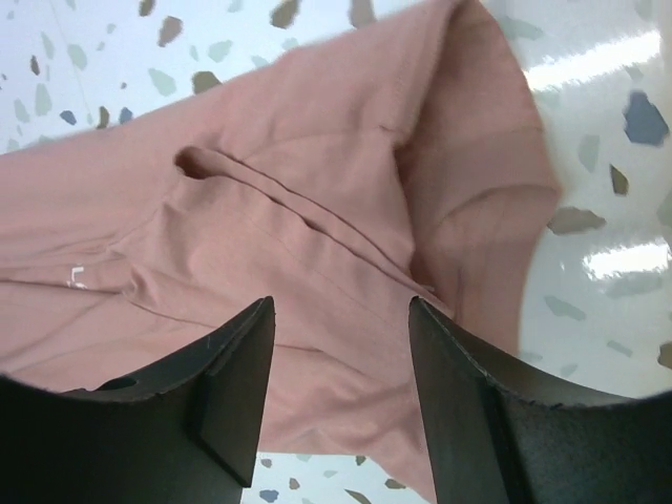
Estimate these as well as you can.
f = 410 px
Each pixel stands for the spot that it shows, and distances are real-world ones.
Please compute the straight-line distance between point (81, 29) and point (338, 316). Answer: About 241 mm, straight-line.
What is the distance between the camera and point (316, 295)? Answer: The camera is 224 mm from point (316, 295).
is point (81, 29) nearer to camera compared to point (217, 110)
Return a boolean. Answer: false
